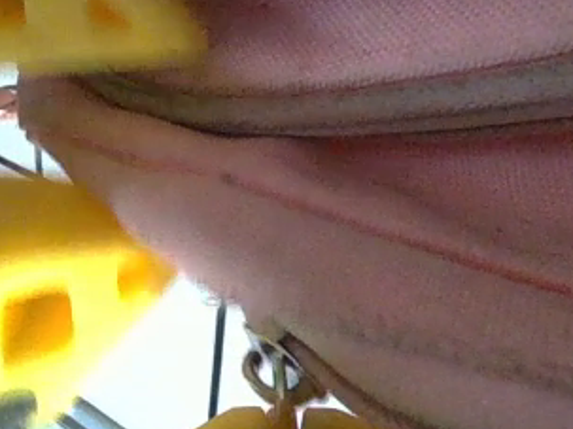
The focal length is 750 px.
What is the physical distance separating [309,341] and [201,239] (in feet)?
0.067

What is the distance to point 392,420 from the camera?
8.1 cm

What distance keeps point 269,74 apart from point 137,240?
0.096ft

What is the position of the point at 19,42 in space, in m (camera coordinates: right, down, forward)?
(-0.031, -0.020, 0.085)

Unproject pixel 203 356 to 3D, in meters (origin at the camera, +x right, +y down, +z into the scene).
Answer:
(-0.031, 0.052, 0.276)

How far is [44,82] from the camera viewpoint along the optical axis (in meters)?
0.117

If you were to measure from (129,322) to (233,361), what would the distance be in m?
0.165

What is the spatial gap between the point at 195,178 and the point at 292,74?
0.77 inches

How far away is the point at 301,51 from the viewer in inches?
3.91

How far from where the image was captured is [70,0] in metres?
0.085

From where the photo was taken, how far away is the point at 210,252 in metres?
0.096

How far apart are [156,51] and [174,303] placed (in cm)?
19.2

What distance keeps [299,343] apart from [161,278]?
27 mm

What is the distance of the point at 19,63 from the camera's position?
0.283 feet

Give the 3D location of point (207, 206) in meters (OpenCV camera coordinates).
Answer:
(-0.011, -0.001, 0.099)

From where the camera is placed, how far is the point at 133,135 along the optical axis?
10.8 centimetres

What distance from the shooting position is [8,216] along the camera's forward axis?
110mm

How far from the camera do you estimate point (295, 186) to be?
0.097 meters
